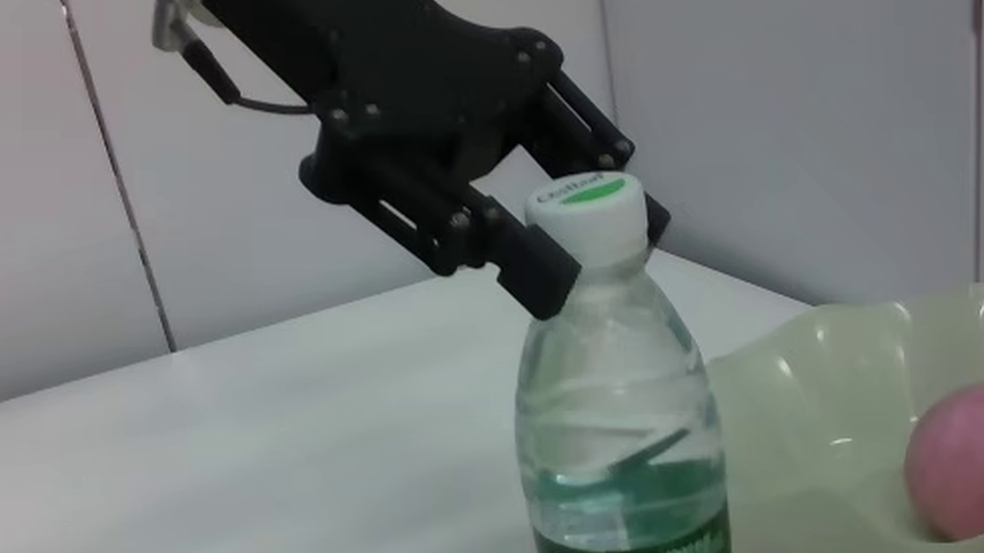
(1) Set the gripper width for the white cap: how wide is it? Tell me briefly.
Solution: 3.3 cm or so.
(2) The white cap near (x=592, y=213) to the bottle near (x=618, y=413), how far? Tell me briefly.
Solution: I'd say 5.6 cm.
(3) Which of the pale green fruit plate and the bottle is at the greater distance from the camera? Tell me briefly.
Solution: Farther: the pale green fruit plate
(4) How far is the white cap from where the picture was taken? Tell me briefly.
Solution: Roughly 32.8 cm.
